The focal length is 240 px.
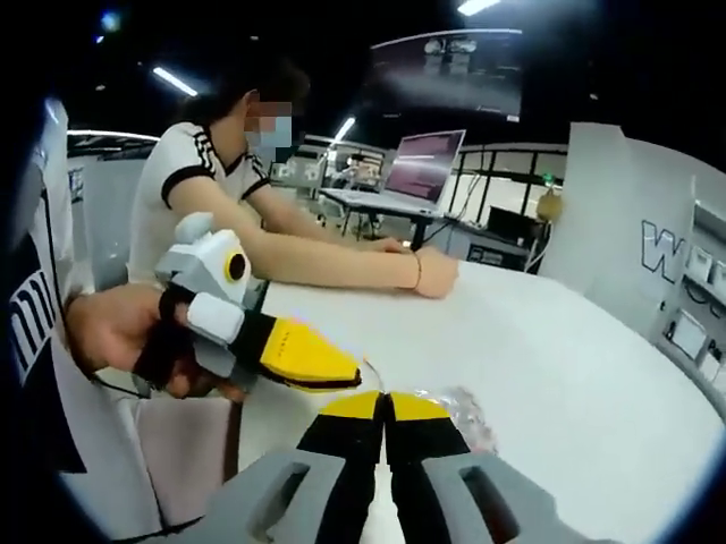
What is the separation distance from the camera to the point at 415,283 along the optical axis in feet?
1.193

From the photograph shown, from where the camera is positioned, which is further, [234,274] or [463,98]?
[463,98]

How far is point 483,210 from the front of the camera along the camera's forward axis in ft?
13.098

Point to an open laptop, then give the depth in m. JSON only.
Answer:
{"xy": [422, 164], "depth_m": 0.650}

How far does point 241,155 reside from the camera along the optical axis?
443 mm

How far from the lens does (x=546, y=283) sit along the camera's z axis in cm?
80.8

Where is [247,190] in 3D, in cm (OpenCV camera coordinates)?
(-32.9, -23.3, 51.9)

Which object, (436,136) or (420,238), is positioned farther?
(420,238)

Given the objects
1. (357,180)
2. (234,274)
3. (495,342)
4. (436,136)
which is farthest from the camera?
(357,180)

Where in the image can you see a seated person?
(216, 170)

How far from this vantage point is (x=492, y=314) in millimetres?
391

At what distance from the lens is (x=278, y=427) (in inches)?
5.19

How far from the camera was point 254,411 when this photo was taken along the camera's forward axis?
0.449 feet

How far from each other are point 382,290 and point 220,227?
27.0 cm

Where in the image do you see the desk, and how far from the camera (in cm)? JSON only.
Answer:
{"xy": [545, 340], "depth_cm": 33.2}

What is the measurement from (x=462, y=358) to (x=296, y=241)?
0.268m

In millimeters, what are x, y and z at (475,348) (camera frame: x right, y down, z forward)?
(127, 85, 279)

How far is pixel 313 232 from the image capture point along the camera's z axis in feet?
1.663

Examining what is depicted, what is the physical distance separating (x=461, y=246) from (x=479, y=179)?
107.49 inches

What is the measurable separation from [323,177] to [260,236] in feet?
16.382
